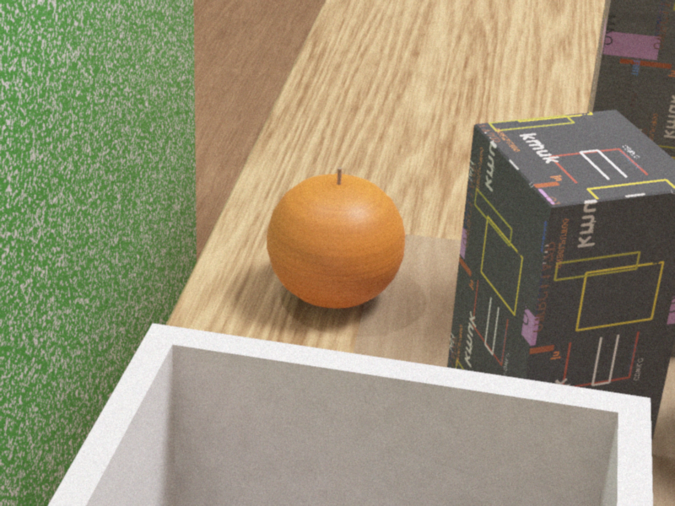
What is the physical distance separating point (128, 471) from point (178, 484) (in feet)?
0.251

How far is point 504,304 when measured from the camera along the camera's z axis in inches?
21.73

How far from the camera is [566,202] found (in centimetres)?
50.1

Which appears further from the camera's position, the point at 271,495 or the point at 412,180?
the point at 412,180

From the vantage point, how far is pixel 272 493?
54.5 cm

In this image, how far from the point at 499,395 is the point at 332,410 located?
0.222 feet

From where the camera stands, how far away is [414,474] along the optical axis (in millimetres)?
525

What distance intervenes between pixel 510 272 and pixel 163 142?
1.171 meters

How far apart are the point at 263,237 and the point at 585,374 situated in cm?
32.4

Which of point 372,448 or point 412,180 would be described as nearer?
point 372,448

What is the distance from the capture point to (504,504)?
20.64 inches

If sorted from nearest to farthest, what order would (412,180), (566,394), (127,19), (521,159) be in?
(566,394), (521,159), (412,180), (127,19)

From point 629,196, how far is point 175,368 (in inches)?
7.60

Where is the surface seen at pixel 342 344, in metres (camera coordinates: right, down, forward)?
(0.003, 0.052, 0.731)

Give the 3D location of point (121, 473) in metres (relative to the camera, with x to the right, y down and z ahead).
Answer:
(-0.078, 0.080, 0.471)

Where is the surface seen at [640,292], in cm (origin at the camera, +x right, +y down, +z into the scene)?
(12.6, 1.6, 53.6)

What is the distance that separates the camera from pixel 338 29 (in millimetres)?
1147

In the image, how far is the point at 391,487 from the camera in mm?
531

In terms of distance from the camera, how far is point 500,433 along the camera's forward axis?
50.7 centimetres

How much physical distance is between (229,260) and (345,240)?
11.4 cm

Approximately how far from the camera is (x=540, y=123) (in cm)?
56.3

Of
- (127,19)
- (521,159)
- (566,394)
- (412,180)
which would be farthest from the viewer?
(127,19)
